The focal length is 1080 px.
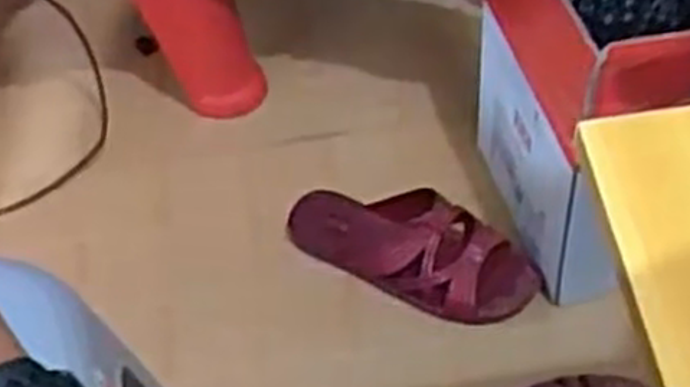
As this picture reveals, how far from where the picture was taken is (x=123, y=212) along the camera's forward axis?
41.24 inches

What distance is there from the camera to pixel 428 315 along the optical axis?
95.0 cm

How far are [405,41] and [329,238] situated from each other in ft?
1.11

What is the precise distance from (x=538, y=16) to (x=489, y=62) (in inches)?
5.85

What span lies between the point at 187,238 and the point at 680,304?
68.3 centimetres

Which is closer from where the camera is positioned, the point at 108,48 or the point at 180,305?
the point at 180,305

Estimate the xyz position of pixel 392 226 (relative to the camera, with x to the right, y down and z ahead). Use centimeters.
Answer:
(4.4, 3.0, 99.2)

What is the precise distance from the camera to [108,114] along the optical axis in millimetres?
1126

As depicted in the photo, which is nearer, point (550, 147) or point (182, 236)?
point (550, 147)

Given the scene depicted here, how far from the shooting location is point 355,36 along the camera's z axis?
1263 millimetres

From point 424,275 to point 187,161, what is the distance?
0.951 ft

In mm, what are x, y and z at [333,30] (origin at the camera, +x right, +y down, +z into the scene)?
(-13, -189, 1265)

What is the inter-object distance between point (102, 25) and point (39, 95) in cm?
11.1

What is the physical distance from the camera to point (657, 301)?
0.39 metres

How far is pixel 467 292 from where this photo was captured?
0.94m

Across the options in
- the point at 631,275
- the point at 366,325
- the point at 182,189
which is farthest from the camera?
the point at 182,189

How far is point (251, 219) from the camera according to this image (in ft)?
3.38

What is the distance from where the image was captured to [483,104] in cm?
100.2

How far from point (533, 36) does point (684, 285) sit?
0.47 meters

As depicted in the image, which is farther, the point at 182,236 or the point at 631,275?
the point at 182,236

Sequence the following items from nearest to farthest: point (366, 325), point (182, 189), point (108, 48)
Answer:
point (366, 325)
point (182, 189)
point (108, 48)

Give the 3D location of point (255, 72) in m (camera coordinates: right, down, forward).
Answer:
(-0.090, -0.122, 1.098)

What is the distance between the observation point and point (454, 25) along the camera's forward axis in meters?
1.23
